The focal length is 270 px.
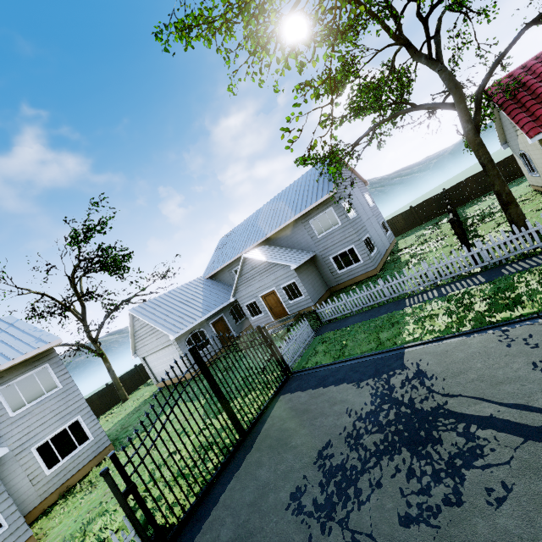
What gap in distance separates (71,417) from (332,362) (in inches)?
509

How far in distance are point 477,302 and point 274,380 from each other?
803cm

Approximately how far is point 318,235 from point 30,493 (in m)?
19.9

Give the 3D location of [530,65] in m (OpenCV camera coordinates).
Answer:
(12.96, -10.25, 13.53)

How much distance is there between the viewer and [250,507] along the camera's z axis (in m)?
6.13

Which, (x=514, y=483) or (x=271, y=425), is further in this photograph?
(x=271, y=425)

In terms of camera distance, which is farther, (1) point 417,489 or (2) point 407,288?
(2) point 407,288

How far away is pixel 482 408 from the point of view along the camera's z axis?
17.4 ft

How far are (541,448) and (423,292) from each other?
26.8 feet

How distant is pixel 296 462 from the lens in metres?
6.63

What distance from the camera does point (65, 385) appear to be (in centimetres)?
1355

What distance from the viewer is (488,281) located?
9586mm

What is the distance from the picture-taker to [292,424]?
26.8 feet

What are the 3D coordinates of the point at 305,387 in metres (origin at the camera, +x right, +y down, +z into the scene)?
(1.25, 4.25, 9.89)

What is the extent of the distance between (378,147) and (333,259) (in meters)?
8.74

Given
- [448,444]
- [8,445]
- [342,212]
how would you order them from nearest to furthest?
1. [448,444]
2. [8,445]
3. [342,212]

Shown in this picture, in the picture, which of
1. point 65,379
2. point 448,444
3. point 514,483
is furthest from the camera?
point 65,379

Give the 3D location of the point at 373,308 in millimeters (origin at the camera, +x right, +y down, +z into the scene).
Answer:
(4989, 1843, 13250)

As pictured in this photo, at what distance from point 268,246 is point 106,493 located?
16.6 m

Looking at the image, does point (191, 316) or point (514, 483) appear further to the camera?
point (191, 316)

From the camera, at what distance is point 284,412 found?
9031 mm

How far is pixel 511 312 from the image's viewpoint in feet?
24.0

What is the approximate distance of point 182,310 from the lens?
21.2 meters
